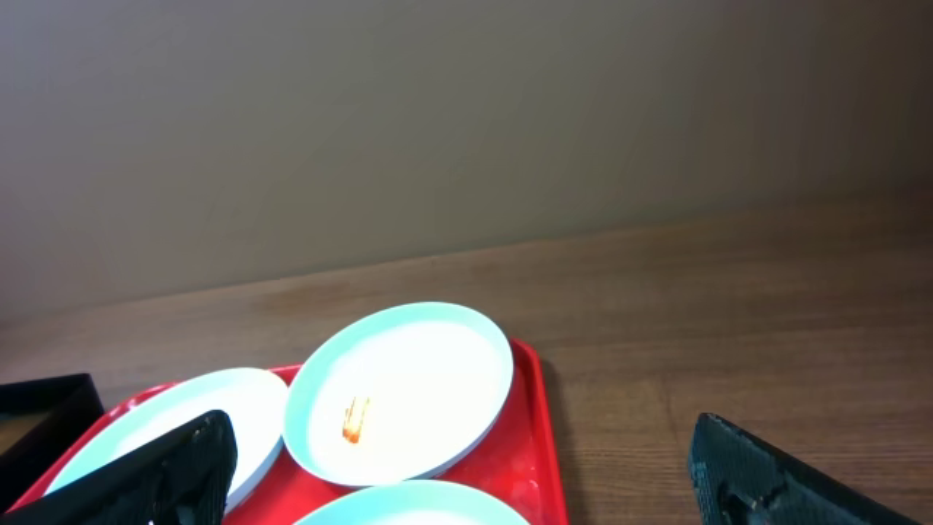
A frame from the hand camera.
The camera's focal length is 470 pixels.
In camera coordinates, the plate @ x=413, y=366 has a depth of 413 mm.
The side of the gripper that the plate @ x=413, y=366 is on is the left.
